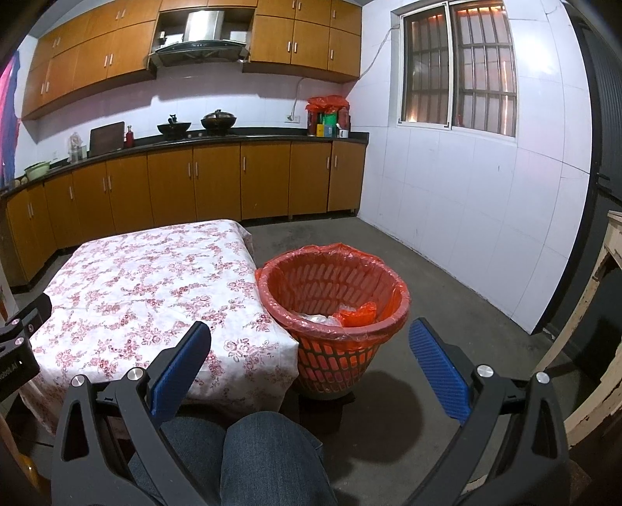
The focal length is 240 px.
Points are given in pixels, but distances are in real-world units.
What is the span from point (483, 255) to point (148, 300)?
1.615 m

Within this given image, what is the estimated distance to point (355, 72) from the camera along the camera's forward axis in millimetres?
1896

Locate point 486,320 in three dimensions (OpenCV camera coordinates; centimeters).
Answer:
(98.8, 37.8, 104.5)

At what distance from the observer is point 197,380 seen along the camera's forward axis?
25.1cm

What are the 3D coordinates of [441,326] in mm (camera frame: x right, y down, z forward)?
(656, 365, 1035)

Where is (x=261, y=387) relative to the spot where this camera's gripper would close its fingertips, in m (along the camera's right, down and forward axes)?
(-0.072, 0.154, 0.169)

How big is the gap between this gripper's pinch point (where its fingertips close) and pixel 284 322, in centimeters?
23.3

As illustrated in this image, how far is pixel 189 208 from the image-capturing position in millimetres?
1730

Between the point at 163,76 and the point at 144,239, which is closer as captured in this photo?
the point at 144,239

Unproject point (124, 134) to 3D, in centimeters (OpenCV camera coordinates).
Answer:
(-180.8, -115.5, 159.1)

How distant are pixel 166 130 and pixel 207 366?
6.722 feet

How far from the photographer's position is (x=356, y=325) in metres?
0.478

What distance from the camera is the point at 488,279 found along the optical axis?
1.186 metres

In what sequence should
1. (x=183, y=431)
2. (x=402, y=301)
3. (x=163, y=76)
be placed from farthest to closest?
(x=163, y=76) > (x=402, y=301) > (x=183, y=431)

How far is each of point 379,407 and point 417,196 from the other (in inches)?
59.21

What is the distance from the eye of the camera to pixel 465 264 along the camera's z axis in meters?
1.356

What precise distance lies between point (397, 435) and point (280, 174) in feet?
6.289

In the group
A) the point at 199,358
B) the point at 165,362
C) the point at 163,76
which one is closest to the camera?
the point at 165,362

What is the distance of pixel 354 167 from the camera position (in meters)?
2.166

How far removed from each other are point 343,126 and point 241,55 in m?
1.276

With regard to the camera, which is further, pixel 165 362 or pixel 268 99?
pixel 268 99

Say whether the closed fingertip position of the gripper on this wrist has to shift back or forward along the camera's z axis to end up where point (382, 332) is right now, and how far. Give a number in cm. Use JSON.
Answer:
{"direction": "forward", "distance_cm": 21.0}

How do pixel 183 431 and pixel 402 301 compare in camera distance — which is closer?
pixel 183 431

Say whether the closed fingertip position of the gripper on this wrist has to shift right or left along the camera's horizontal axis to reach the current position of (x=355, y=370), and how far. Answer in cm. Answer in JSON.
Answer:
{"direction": "right", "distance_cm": 8.7}

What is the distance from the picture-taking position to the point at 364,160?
85.80 inches

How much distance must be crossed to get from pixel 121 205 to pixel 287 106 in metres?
1.866

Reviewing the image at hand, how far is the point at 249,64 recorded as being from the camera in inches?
63.43
